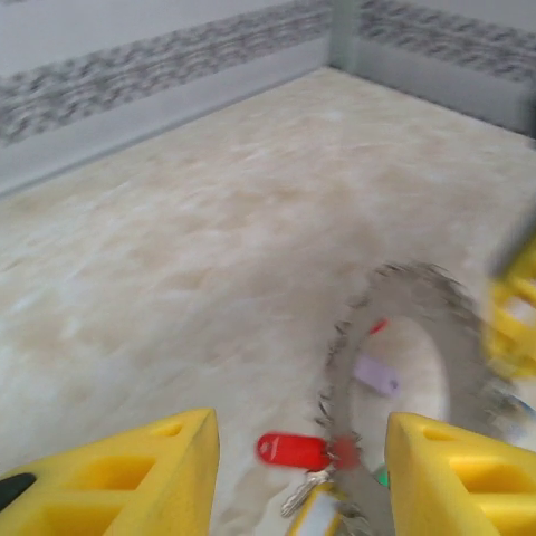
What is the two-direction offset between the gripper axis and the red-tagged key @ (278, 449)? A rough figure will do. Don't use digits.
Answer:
sixteen millimetres to the left, one hundred sixty millimetres down
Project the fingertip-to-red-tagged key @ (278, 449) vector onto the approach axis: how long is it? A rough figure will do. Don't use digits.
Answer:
one hundred thirty-nine millimetres
